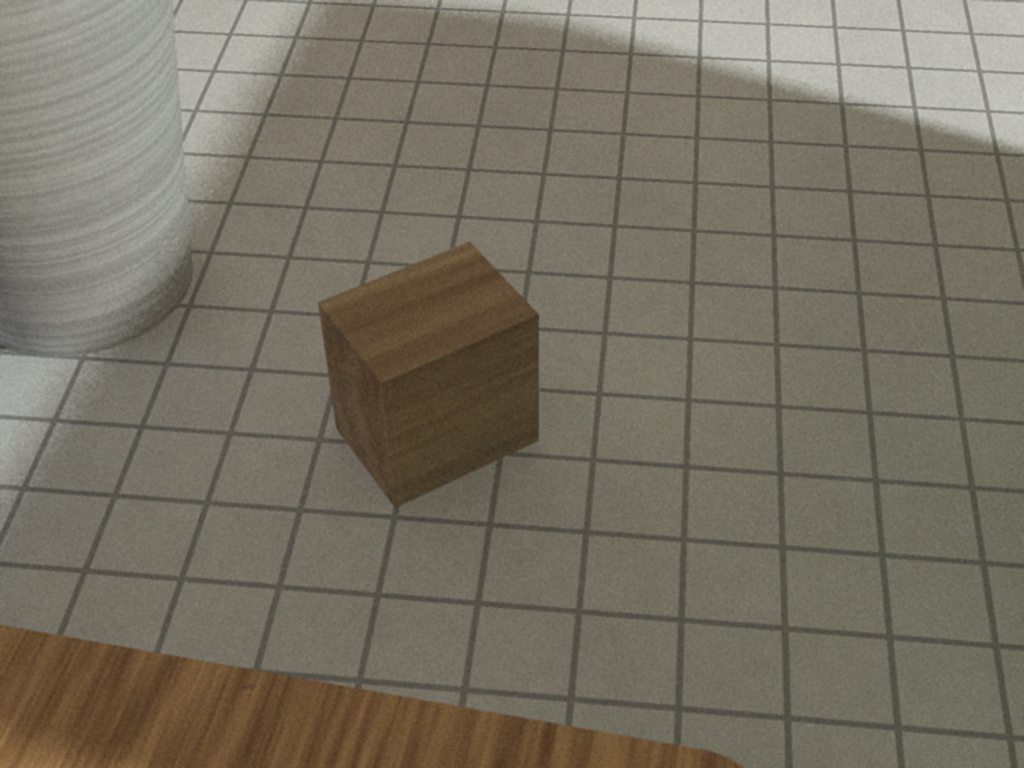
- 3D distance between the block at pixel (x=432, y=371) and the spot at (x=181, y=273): 8.7 cm.
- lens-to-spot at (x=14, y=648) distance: 26.6 cm.
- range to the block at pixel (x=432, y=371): 26.9 cm.
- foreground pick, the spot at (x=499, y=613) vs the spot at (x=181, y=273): The spot at (x=499, y=613).
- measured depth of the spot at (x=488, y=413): 28.6 cm.
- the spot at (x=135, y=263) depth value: 30.9 cm.
